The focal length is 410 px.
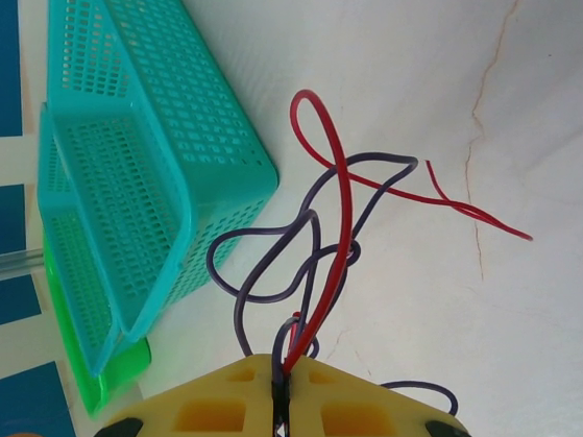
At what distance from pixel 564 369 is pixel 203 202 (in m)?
0.213

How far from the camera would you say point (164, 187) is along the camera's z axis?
0.515 metres

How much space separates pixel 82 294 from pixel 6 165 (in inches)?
9.62

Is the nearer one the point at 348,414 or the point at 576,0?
the point at 348,414

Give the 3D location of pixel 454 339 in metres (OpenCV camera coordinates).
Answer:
(0.096, 0.071, 0.242)

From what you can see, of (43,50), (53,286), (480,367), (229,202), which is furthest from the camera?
(53,286)

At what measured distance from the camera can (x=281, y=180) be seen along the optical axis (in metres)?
0.343

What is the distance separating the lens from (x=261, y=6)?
0.324 metres

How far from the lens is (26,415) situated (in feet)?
2.463

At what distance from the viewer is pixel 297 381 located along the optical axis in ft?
0.247

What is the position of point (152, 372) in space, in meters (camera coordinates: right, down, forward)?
(-0.253, 0.281, 0.730)

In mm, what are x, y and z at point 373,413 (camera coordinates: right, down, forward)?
(14, 33, 68)

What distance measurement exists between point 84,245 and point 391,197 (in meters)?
0.623

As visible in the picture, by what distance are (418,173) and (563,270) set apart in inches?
3.46

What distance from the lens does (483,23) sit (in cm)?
20.1

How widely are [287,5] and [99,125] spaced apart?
1.139 feet

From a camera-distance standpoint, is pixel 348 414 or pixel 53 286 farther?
pixel 53 286

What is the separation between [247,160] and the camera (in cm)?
31.9

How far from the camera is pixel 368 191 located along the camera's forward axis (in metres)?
0.273

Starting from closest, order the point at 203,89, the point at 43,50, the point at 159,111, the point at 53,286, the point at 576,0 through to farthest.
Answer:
the point at 576,0 → the point at 159,111 → the point at 203,89 → the point at 43,50 → the point at 53,286

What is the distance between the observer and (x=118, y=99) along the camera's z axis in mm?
544

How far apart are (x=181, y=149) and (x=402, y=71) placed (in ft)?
0.479
